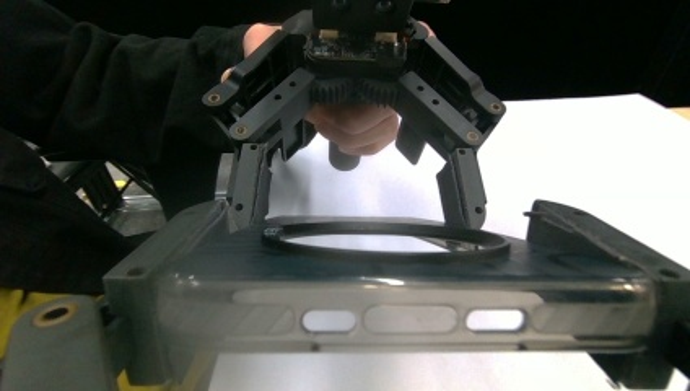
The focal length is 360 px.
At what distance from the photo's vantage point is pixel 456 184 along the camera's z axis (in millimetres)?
144

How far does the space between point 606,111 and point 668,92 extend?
0.88 meters

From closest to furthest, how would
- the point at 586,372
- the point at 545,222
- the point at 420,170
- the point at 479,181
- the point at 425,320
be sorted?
1. the point at 425,320
2. the point at 545,222
3. the point at 479,181
4. the point at 586,372
5. the point at 420,170

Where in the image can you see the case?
(391, 302)

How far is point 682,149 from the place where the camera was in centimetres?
38.2

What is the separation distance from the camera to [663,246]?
0.28m

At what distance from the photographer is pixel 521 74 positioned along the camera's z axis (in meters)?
0.96

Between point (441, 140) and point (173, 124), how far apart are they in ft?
0.76

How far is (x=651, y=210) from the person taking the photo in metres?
0.31

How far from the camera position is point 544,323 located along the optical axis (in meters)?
0.06

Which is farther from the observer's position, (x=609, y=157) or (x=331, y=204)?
(x=609, y=157)

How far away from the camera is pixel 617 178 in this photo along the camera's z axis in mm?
351

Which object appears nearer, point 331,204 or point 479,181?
point 479,181

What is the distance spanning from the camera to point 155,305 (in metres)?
0.06

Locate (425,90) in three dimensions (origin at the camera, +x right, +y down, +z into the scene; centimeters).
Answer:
(3.8, -4.8, 16.4)

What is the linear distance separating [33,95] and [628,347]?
0.40 m

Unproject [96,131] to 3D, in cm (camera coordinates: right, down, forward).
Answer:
(-21.9, -5.6, 31.0)

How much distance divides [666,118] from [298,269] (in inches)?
22.24
